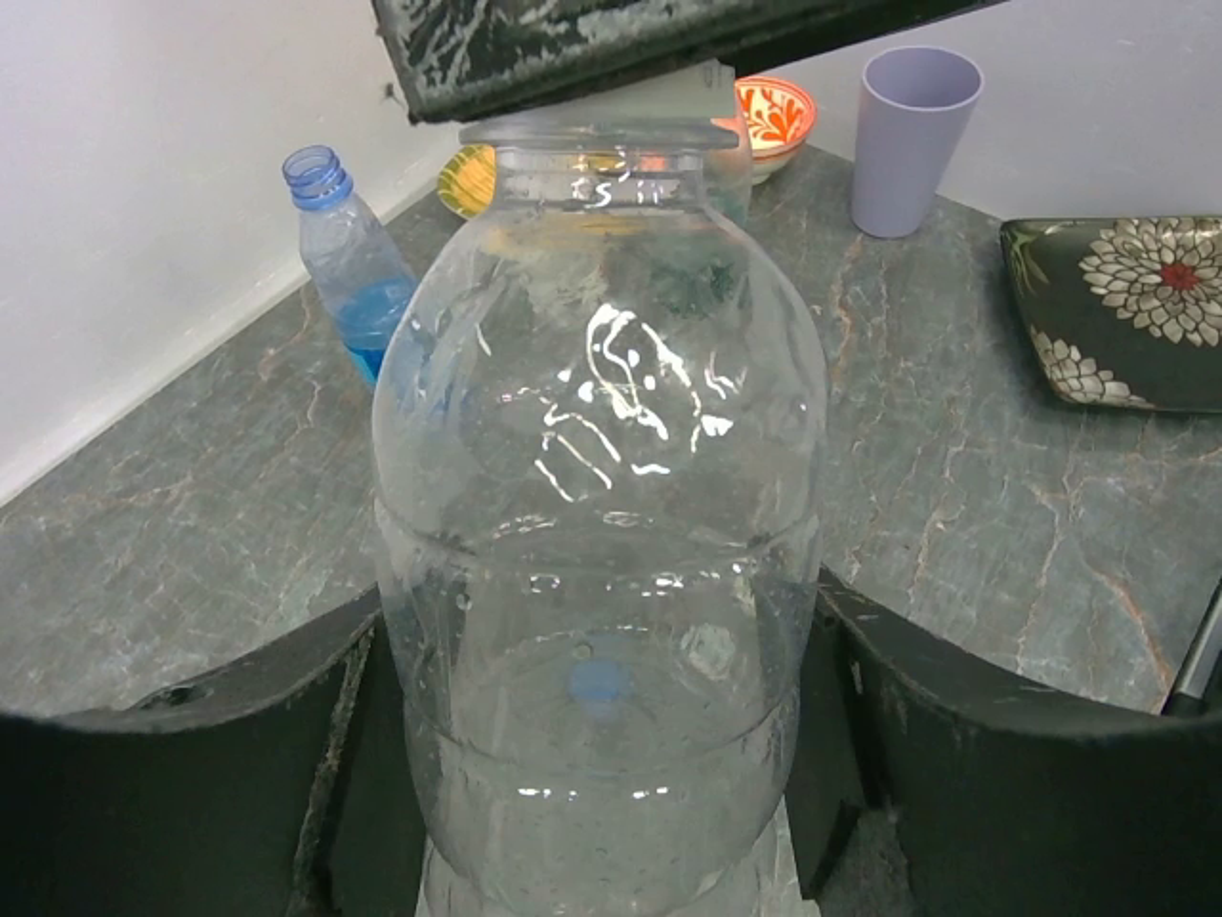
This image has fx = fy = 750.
Suppose the left side of the image were blacked out. Would the bottle at (363, 277) be hidden?
Answer:
yes
Where would you grab the bottle at (363, 277), its left or right side, to pull it in toward the middle of the image?
Answer:
right
